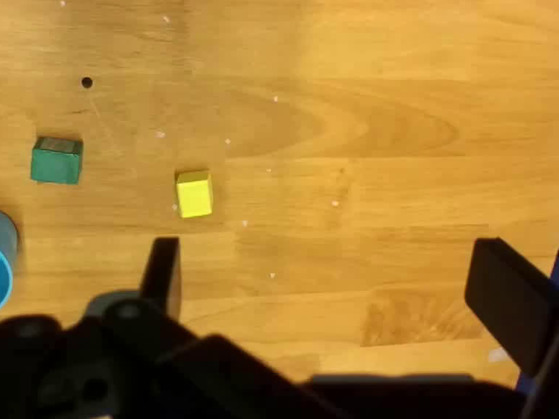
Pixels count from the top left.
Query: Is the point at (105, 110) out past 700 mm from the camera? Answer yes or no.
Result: no
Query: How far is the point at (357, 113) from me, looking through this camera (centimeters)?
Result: 52.4 cm
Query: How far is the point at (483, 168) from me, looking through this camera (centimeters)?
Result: 58.1 cm
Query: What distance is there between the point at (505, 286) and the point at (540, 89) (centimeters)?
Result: 48.1 cm
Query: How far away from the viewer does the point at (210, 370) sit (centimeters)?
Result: 8.8 cm
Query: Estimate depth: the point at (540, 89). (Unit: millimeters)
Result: 562 mm
